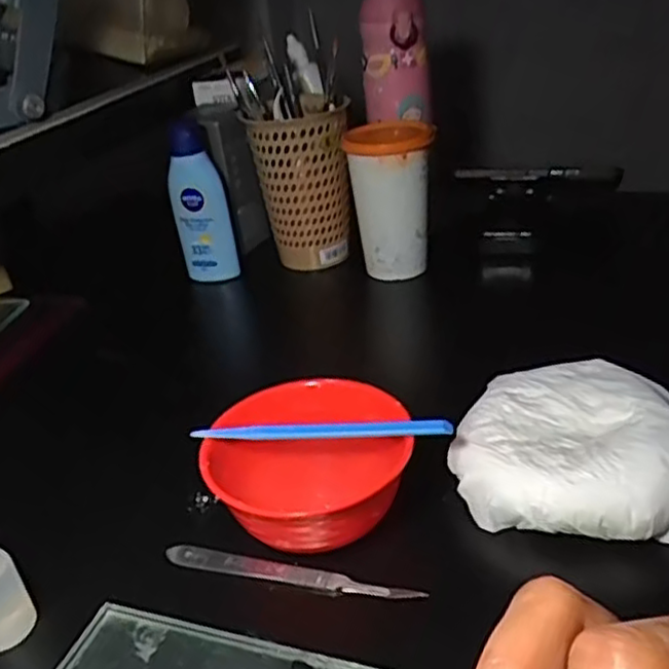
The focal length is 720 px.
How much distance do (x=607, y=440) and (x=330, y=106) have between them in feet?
1.267

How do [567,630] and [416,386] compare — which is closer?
[567,630]

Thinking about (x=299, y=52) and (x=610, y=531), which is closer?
(x=610, y=531)

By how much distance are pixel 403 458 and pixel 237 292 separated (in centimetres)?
37.2

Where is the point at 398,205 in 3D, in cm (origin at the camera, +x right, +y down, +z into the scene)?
(5.3, -10.8, 60.7)

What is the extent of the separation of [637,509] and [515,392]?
97 mm

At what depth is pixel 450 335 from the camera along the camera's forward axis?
26.99 inches

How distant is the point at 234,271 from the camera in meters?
0.695

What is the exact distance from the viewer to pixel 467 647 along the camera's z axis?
0.406 m

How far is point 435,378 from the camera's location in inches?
28.14

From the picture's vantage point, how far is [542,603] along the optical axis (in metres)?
0.162

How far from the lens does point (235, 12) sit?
1.060m

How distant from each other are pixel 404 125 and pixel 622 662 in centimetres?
54.9

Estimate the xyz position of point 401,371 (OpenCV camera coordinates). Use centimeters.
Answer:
(6.6, 3.7, 72.0)

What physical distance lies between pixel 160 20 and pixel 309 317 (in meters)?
0.325

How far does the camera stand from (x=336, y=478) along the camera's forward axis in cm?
39.1

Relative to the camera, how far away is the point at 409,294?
67.4cm

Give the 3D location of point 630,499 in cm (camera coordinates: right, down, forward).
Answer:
(14.1, 7.9, 34.5)

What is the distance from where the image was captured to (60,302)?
2.246 feet

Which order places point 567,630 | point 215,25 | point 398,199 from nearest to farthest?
point 567,630, point 398,199, point 215,25

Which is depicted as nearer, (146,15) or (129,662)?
(129,662)

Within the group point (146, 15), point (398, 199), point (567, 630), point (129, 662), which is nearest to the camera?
point (567, 630)
